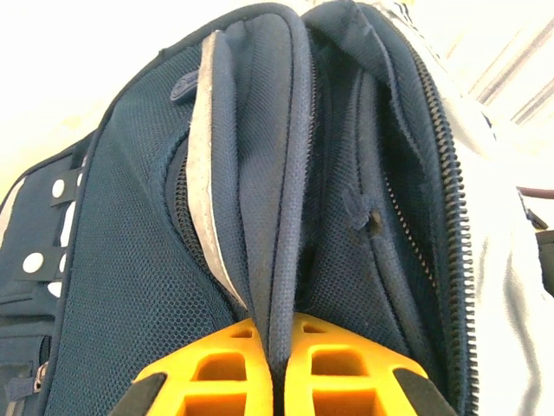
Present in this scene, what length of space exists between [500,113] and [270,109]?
696 mm

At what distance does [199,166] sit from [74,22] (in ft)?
1.757

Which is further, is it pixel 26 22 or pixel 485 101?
pixel 485 101

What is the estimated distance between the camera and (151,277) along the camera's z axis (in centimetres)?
11.0

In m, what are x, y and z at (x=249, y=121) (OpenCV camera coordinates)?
(-0.007, -0.024, 0.096)

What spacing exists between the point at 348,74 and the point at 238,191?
45 millimetres

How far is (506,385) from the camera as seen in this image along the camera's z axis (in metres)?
0.074

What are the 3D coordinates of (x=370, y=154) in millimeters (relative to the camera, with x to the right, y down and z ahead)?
(25, -13, 85)

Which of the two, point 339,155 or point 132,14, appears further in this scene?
point 132,14

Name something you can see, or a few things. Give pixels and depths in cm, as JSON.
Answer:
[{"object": "bag", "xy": [281, 199], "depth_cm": 7.6}]

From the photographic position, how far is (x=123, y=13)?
53.3 centimetres

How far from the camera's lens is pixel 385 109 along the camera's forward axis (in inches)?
3.44

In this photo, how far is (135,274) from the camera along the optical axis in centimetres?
11.4

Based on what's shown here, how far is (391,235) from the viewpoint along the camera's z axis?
3.17 inches

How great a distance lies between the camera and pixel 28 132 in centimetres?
44.8

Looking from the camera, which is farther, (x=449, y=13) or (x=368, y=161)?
(x=449, y=13)

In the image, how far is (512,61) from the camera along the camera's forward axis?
587mm
